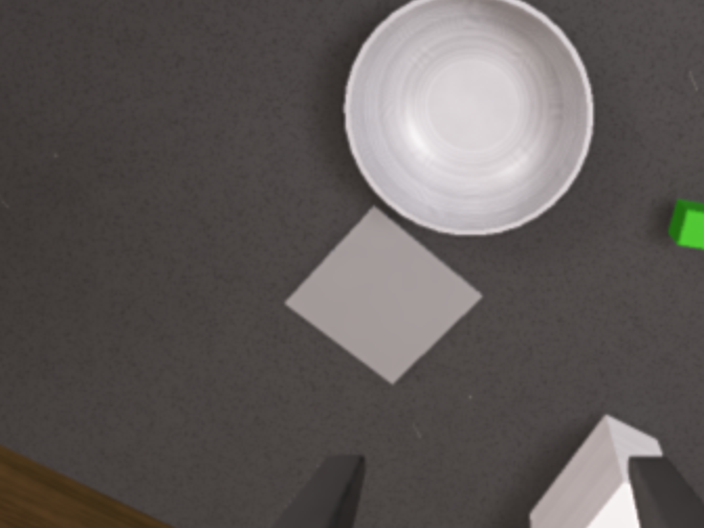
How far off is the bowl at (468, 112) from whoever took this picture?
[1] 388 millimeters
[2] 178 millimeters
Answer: [1]
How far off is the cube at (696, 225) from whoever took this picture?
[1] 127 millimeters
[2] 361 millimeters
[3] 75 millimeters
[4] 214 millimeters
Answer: [2]
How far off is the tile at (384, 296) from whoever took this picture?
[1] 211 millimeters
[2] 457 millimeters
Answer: [2]
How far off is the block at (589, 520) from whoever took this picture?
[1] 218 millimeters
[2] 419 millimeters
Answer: [2]
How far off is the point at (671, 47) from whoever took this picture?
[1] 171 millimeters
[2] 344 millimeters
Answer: [2]
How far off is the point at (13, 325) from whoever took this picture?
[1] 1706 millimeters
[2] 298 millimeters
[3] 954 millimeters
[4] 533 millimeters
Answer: [4]
